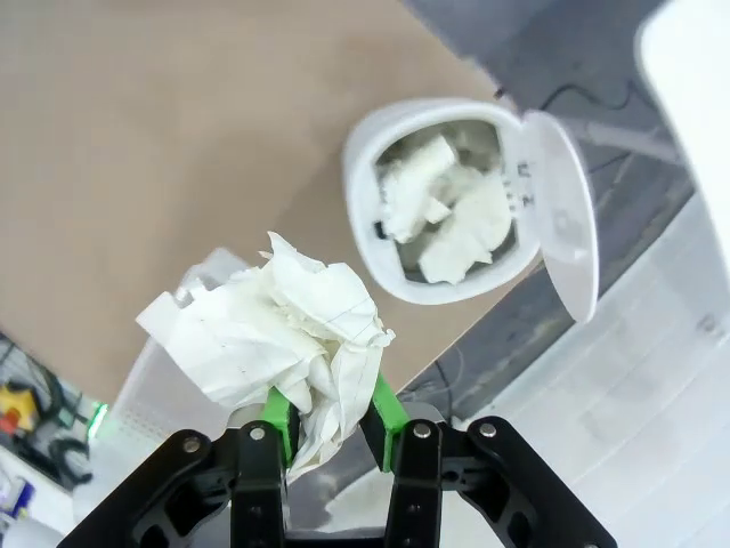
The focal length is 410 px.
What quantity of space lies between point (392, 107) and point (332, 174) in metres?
0.08

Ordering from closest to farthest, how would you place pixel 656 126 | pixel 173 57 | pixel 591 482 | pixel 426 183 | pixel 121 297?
1. pixel 426 183
2. pixel 173 57
3. pixel 121 297
4. pixel 591 482
5. pixel 656 126

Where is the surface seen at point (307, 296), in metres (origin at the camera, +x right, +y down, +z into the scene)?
(-0.018, 0.004, 0.128)

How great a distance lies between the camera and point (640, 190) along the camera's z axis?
4.467 feet

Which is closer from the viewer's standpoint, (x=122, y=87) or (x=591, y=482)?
(x=122, y=87)

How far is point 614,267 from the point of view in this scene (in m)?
1.49

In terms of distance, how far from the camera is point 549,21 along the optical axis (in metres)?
1.07

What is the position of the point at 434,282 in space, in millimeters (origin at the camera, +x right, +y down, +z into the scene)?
(48, -1, 288)

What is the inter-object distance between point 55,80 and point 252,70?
0.21m

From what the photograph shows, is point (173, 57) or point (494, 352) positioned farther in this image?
point (494, 352)

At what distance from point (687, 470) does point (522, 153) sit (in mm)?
1160

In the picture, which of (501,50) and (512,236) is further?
(501,50)

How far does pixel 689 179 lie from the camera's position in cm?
134.4

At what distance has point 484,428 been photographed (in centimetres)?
10.6

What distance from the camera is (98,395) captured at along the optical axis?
1.534ft

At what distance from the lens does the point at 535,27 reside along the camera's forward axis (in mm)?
1080

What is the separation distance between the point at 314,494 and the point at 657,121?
89.99 inches

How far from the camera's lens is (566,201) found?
0.19 meters

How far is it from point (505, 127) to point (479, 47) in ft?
3.60

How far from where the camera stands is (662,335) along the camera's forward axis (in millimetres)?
1164

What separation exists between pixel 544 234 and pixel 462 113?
0.306 ft

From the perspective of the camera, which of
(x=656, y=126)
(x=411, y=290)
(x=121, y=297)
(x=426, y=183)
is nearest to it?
(x=426, y=183)

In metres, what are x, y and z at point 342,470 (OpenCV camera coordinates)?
(-0.107, 0.883, 1.834)
